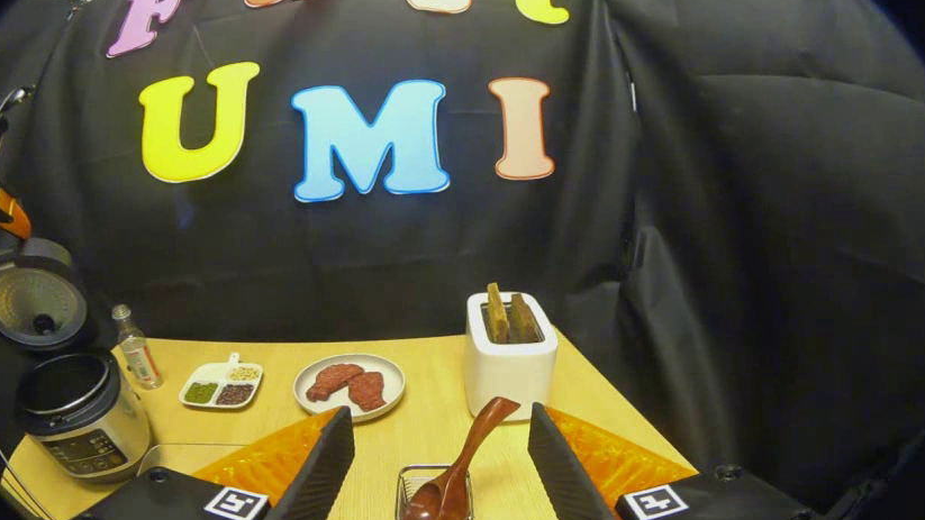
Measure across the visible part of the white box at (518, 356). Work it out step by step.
Real size ≈ 12.5 cm
Edges: (466, 355), (556, 358)
Apparent size = √((556 - 466)² + (358 - 355)²) = 90 px
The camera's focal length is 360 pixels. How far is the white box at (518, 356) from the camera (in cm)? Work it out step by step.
Depth = focal length · real size / apparent size = 360 · 12.5 / 90 = 50.0 cm
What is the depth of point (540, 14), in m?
0.763
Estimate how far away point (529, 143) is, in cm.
84.1
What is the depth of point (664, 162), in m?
0.791
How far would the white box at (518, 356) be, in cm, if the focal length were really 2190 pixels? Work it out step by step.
Depth = focal length · real size / apparent size = 2190 · 12.5 / 90 = 304.2 cm
